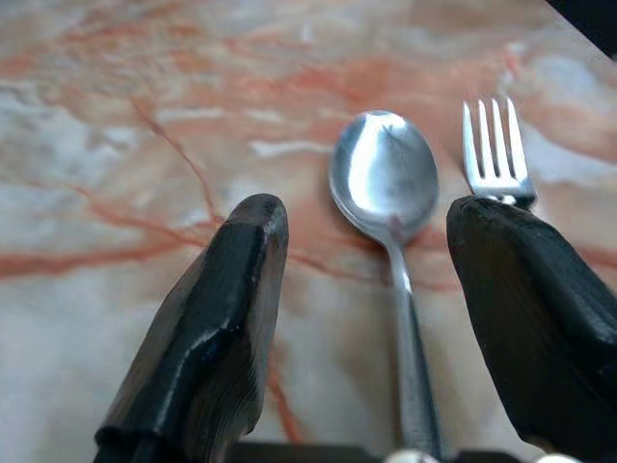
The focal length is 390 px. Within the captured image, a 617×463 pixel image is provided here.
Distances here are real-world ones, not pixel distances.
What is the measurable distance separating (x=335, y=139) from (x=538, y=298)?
0.407 feet

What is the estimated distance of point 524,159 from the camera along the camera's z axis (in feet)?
0.501

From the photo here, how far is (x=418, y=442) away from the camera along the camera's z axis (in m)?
0.088

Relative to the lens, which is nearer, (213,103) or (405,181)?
(405,181)

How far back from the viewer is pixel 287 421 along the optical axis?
0.097 m

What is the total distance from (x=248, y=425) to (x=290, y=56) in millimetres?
215

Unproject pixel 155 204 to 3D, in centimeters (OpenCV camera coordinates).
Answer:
(-5.9, -0.9, 14.9)

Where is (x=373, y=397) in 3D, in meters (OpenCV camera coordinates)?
(0.016, 0.044, 0.099)

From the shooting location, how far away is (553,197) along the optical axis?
140 millimetres

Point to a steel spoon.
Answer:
(385, 175)

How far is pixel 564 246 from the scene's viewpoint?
0.215 feet

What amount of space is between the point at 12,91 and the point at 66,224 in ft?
0.442

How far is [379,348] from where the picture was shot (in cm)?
10.7

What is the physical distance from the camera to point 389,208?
132 millimetres

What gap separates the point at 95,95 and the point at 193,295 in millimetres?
200

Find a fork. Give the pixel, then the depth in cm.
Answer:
(499, 185), 14.5 cm

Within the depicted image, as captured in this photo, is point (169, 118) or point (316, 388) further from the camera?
point (169, 118)

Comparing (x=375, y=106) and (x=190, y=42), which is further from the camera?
(x=190, y=42)

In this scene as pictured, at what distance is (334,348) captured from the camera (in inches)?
4.25
